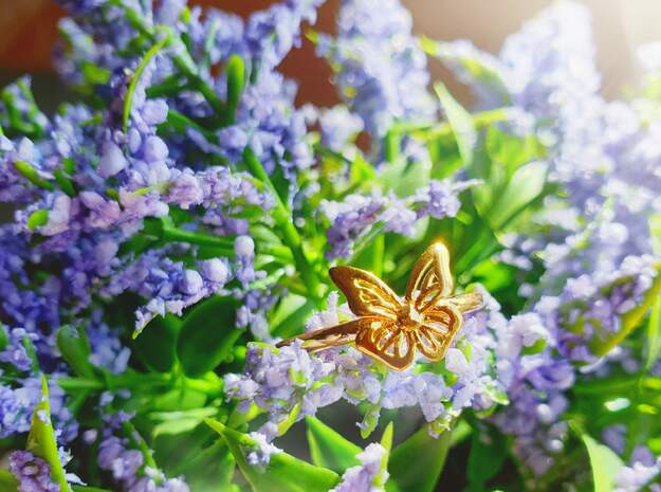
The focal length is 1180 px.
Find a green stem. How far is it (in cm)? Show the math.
Location: (286, 228)
Edges: (248, 147), (319, 301)
Span in pixels = √((319 − 248)² + (301 − 147)²) = 170 px
Physical span ≈ 1.8 cm
Depth = focal length × physical span / span in pixels = 1180 × 1.8 / 170 = 12.5 cm
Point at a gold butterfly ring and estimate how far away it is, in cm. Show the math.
Location: (398, 314)
Edges: (277, 344), (478, 293)
Span in pixels = √((478 − 277)² + (344 − 293)²) = 207 px
Physical span ≈ 1.9 cm
Depth = focal length × physical span / span in pixels = 1180 × 1.9 / 207 = 10.8 cm
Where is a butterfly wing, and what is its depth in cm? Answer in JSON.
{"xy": [366, 292], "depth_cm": 11.0}
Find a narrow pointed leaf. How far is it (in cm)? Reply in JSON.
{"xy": [207, 335], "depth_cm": 12.6}
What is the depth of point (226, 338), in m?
0.126
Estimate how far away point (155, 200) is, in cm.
10.7
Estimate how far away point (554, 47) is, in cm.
14.2
